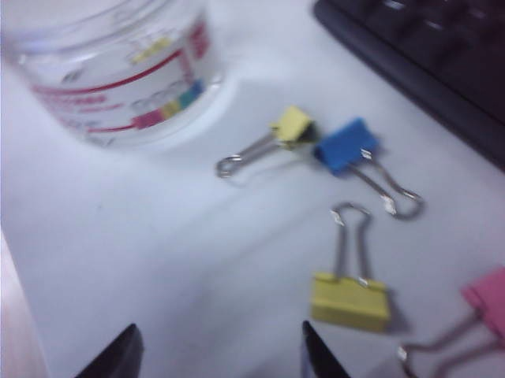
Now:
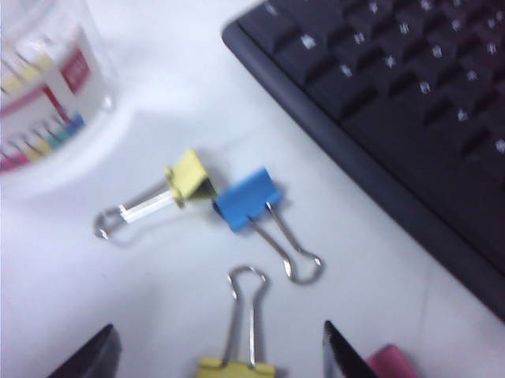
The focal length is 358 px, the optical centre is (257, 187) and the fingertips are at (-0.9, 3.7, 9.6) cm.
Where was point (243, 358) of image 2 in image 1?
[353, 277]
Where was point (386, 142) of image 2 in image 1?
[478, 84]
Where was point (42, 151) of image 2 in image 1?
[173, 111]
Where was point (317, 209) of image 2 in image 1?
[413, 156]
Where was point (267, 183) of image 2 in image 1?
[362, 132]
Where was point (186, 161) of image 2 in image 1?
[290, 113]
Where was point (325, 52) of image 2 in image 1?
[412, 12]
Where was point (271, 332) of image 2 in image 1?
[377, 257]
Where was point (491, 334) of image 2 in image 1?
out of view
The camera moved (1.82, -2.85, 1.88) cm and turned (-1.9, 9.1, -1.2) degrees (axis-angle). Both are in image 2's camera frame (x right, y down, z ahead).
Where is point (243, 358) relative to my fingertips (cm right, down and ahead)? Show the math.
Match in image 1: (353, 277)
Lens distortion: small
Without the rotation = (353, 277) rotated by (1.9, -9.1, 1.2) degrees = (292, 263)
Disparity in y = 263 - 358 = -95 px
Pixels from centre = 263 - 187 = 76 px
Depth = (focal length * move down - pixels from centre * move ahead) / disparity = (358 * (-2.85) - 76 * 1.88) / (-95) = (-1020.3 - 142.88) / (-95) = -1163.18 / (-95) = 12.2 cm
Right of the camera = (x - centre x) * depth / focal length = (243 - 257) * 12.2 / 358 = -0.5 cm
Down from the camera = (y - centre y) * depth / focal length = (358 - 187) * 12.2 / 358 = 5.8 cm
Offset = (right, down, depth) - fingertips = (-0.5, 5.8, 12.2) - (-0.9, 3.7, 9.6) = (0.4, 2.1, 2.6) cm
Between the fingers? no
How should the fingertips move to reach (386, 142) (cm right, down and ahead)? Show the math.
Match in image 1: (478, 84)
Lens distortion: small
Without the rotation = (478, 84) rotated by (1.9, -9.1, 1.2) degrees = (410, 84)
Disparity in y = 84 - 142 = -58 px
Pixels from centre = 84 - 187 = -103 px
Depth = (focal length * move down - pixels from centre * move ahead) / disparity = (358 * (-2.85) - (-103) * 1.88) / (-58) = (-1020.3 - (-193.64)) / (-58) = -826.66 / (-58) = 14.3 cm
Right of the camera = (x - centre x) * depth / focal length = (386 - 257) * 14.3 / 358 = 5.2 cm
Down from the camera = (y - centre y) * depth / focal length = (142 - 187) * 14.3 / 358 = -1.8 cm
Offset = (right, down, depth) - fingertips = (5.2, -1.8, 14.3) - (-0.9, 3.7, 9.6) = (6.1, -5.5, 4.7) cm
Between the fingers? no
